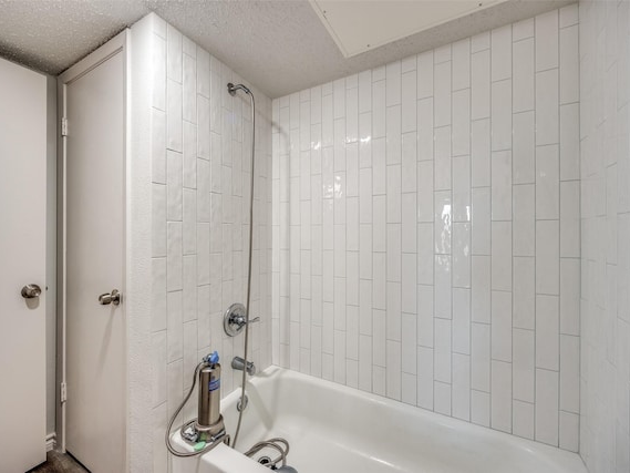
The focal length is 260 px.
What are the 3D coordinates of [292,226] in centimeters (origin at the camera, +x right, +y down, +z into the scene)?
(-15, -6, 168)

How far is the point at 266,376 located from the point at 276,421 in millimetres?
261

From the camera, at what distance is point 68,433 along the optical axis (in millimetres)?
1361

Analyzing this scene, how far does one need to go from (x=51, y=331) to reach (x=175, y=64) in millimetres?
1562

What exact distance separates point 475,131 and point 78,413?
239 cm

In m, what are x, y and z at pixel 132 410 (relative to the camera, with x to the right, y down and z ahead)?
(-0.77, 0.73, 1.08)

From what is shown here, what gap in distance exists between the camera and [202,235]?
123cm

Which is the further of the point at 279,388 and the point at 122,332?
the point at 279,388

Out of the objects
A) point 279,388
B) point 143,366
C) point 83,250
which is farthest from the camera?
point 279,388

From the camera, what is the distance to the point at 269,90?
65.3 inches

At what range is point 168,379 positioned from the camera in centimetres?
108

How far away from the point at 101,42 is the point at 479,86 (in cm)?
176

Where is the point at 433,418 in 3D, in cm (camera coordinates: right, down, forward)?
(56, 86, 127)

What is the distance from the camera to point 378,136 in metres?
1.43

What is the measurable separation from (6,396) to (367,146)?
6.96 ft

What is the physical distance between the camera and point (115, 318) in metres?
1.14

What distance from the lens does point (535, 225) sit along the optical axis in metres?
1.13

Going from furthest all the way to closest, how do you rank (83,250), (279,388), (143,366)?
(279,388), (83,250), (143,366)

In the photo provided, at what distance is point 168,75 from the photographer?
110 centimetres

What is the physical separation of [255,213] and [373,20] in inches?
42.9

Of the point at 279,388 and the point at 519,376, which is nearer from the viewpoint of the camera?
the point at 519,376

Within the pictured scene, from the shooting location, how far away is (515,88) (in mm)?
1160
